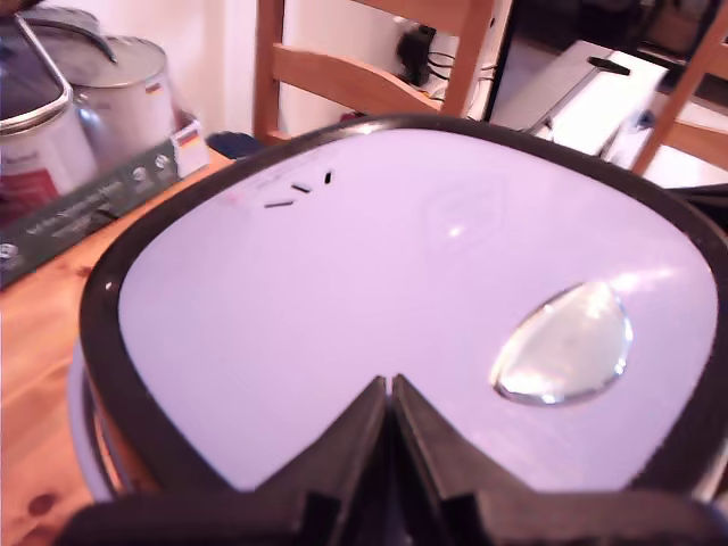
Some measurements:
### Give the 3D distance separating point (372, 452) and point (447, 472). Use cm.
1.9 centimetres

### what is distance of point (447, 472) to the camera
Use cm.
8.4 centimetres

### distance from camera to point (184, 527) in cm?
5.4 centimetres

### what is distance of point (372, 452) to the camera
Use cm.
9.8 centimetres

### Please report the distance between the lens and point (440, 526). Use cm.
7.5 centimetres

